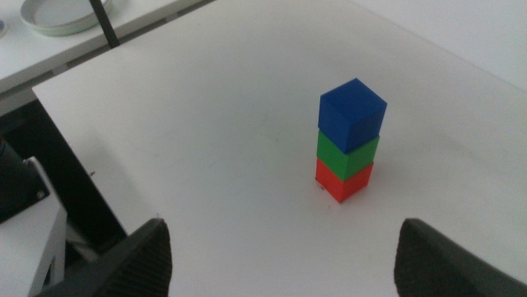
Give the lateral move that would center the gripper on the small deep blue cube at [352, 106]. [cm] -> 8.2 cm right
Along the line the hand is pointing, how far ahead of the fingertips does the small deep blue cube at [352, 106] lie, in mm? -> 271 mm
